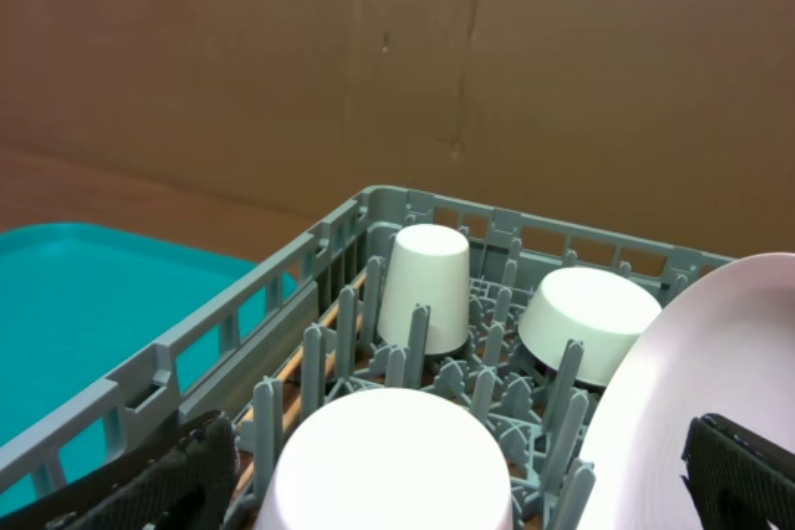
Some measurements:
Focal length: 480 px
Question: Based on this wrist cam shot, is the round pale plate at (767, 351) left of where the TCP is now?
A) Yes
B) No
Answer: B)

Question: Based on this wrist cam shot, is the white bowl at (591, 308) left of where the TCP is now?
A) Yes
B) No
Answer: B)

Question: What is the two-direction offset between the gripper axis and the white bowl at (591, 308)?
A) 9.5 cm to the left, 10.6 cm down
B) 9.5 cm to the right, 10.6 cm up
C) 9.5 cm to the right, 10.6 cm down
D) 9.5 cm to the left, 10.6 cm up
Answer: C)

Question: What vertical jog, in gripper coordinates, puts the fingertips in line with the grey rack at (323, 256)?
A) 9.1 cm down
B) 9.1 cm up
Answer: A)

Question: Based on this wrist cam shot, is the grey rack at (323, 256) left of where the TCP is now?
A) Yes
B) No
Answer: A)

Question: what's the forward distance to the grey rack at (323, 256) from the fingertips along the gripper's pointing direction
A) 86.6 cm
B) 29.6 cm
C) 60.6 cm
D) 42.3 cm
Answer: B)

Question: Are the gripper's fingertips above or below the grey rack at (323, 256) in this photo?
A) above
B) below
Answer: B)

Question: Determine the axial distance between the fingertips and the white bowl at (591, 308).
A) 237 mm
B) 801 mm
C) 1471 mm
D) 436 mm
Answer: A)

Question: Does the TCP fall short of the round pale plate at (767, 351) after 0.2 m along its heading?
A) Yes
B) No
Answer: B)

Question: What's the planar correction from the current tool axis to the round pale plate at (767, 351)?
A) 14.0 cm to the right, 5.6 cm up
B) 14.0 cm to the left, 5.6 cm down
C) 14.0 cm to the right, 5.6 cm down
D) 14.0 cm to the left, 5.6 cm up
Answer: C)

